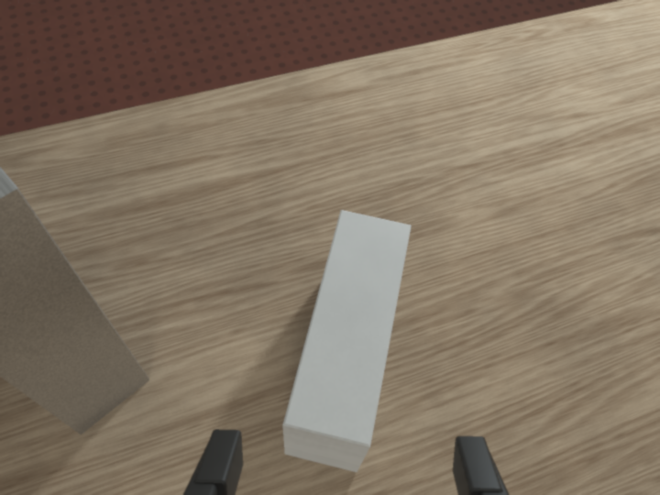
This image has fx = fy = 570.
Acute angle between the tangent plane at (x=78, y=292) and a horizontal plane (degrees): 90°
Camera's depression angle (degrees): 59°
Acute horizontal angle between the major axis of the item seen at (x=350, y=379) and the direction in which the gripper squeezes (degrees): 79°
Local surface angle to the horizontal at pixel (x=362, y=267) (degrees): 0°
